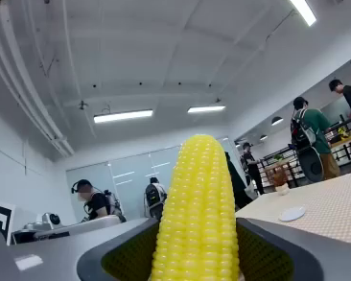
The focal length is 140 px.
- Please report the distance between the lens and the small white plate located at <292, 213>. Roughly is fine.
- Approximately 2 feet
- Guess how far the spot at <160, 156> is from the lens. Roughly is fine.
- Approximately 13 feet
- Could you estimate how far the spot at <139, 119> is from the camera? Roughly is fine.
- Approximately 13 feet
